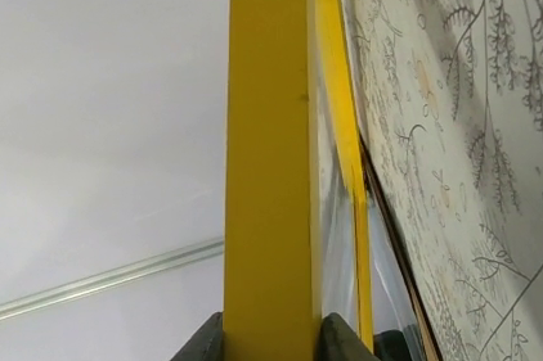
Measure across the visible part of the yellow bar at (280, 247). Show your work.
Real size ≈ 2.0 cm
Endpoints: (226, 247), (317, 248)
Size in the image = √((317 − 226)² + (248 − 247)²) = 91 px
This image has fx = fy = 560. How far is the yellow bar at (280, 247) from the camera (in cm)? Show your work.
Distance = focal length × real size ÷ size in the image = 560 × 2.0 ÷ 91 = 12.3 cm
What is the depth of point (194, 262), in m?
1.140
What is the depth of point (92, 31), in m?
0.528
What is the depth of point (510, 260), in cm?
13.4
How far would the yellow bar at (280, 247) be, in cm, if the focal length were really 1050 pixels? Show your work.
Distance = focal length × real size ÷ size in the image = 1050 × 2.0 ÷ 91 = 23.1 cm
